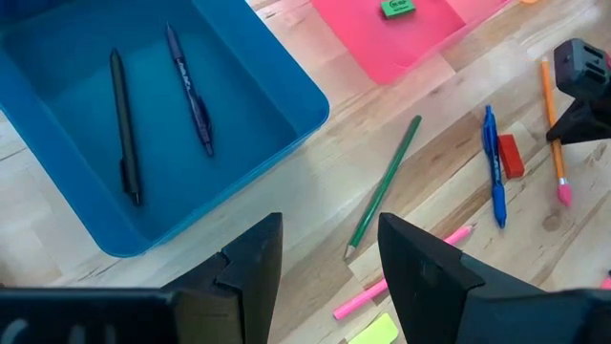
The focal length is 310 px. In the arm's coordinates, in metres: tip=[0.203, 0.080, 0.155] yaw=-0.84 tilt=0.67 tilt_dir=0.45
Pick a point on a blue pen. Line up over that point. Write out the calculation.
Blue pen: at (496, 187)
Going straight down, the gripper lands at: (278, 252)
Gap right in the picture ~ 0.236 m
Gap up in the picture ~ 0.068 m
Picture right, in the arm's axes = (cos(yaw), sin(yaw)) = (cos(-0.84), sin(-0.84)) = (0.667, -0.745)
Picture up, in the arm's axes = (-sin(yaw), cos(yaw)) = (0.745, 0.667)
Move = gap right * picture right + gap up * picture up = 0.236 * (0.667, -0.745) + 0.068 * (0.745, 0.667) = (0.208, -0.130) m
Target = tip + move = (0.203, 0.080) + (0.208, -0.130) = (0.411, -0.050) m
Distance to move = sqrt(0.208**2 + (-0.130)**2) = 0.245 m
Lined up before moving (within 0.02 m)? 0.245 >= 0.02, so no
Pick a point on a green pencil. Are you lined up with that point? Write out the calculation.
Green pencil: at (383, 186)
Going straight down, the gripper lands at: (278, 252)
Gap right in the picture ~ 0.103 m
Gap up in the picture ~ 0.064 m
Picture right, in the arm's axes = (cos(yaw), sin(yaw)) = (cos(-0.84), sin(-0.84)) = (0.667, -0.745)
Picture up, in the arm's axes = (-sin(yaw), cos(yaw)) = (0.745, 0.667)
Move = gap right * picture right + gap up * picture up = 0.103 * (0.667, -0.745) + 0.064 * (0.745, 0.667) = (0.116, -0.034) m
Target = tip + move = (0.203, 0.080) + (0.116, -0.034) = (0.319, 0.046) m
Distance to move = sqrt(0.116**2 + (-0.034)**2) = 0.121 m
Lined up (within 0.02 m)? 0.121 >= 0.02, so no
